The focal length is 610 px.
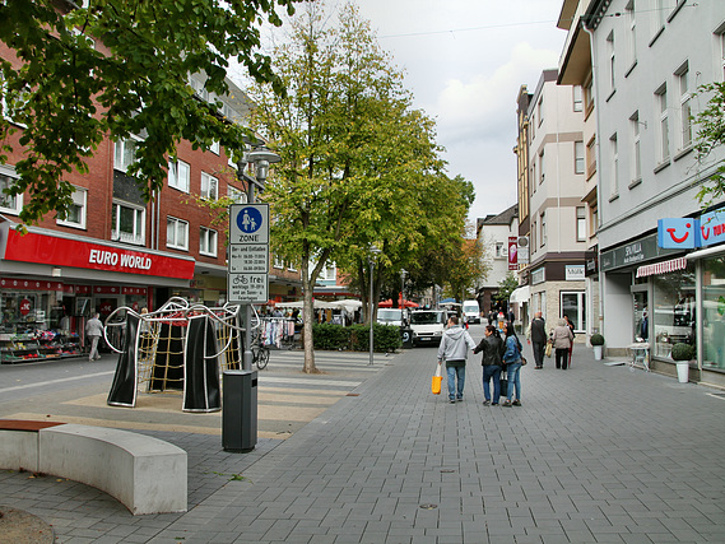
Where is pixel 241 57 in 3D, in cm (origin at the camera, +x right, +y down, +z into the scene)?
(-127, -224, 637)

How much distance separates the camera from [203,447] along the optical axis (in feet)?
24.9

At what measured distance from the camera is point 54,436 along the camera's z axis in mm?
5924

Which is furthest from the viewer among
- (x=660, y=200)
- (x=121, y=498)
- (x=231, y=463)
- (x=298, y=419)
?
(x=660, y=200)

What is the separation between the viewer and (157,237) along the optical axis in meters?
25.6

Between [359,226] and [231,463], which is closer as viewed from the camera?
[231,463]

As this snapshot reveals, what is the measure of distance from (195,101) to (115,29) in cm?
104

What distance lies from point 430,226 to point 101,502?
67.9 ft

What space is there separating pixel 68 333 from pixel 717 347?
63.0ft

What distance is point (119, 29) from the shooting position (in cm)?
605

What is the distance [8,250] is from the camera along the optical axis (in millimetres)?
16343

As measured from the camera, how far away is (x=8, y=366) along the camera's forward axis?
17.4 metres

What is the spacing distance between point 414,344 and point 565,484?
87.9 feet

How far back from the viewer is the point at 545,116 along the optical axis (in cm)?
3437

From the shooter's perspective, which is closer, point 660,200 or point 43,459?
point 43,459

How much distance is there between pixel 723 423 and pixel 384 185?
32.6 ft

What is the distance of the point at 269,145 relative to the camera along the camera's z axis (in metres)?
17.2

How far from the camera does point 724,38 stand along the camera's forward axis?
13.3 m

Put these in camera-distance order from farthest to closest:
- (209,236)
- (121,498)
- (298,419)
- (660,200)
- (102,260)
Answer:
(209,236) > (102,260) > (660,200) > (298,419) > (121,498)

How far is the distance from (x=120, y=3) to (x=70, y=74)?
1.05m

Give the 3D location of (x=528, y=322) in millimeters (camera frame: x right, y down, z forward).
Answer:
(12159, 3746, 45269)

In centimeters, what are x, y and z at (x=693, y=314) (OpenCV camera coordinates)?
(792, 101, 1485)

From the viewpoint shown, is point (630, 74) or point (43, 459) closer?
point (43, 459)
